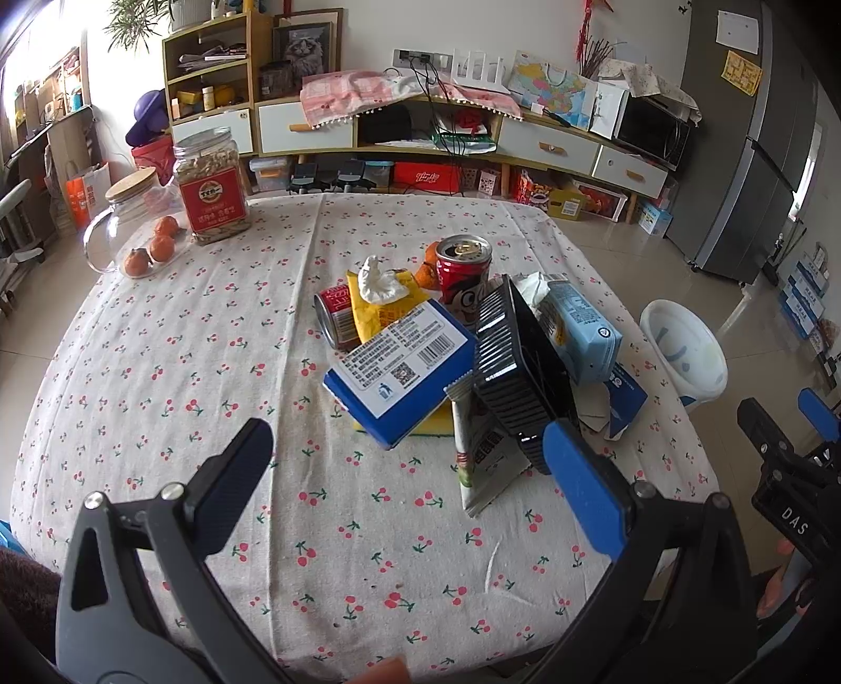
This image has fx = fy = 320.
Q1. Centered and lined up on top of the blue box located at (400,369), would the crumpled tissue extend past both ends of it?
A1. No.

Q2. If the pale blue carton located at (581,332) slid sideways at a constant speed, which way, right or left, would get it out of the photo sooner?
A2. Right.

Q3. Which would leave less of the scene visible when the robot holds it up to its camera, the crumpled tissue or the blue box located at (400,369)?
A3. The blue box.

